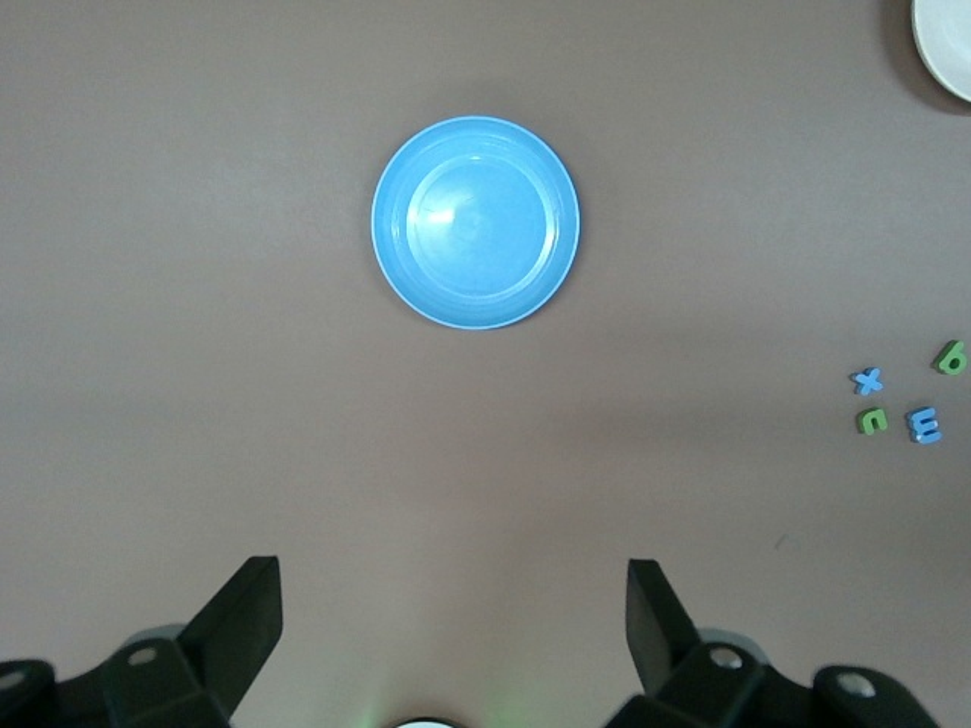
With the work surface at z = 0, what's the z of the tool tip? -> 45.3 cm
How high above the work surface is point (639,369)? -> 0.0 cm
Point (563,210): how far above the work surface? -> 1.8 cm
